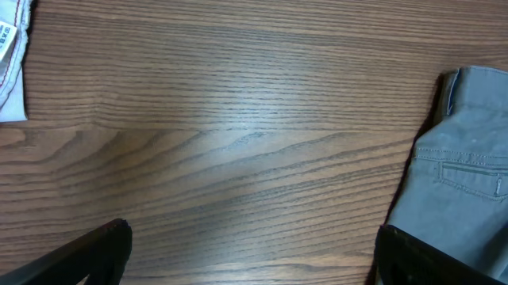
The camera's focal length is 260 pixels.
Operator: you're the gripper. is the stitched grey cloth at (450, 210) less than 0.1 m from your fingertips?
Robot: no
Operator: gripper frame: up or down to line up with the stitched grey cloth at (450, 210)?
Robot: down
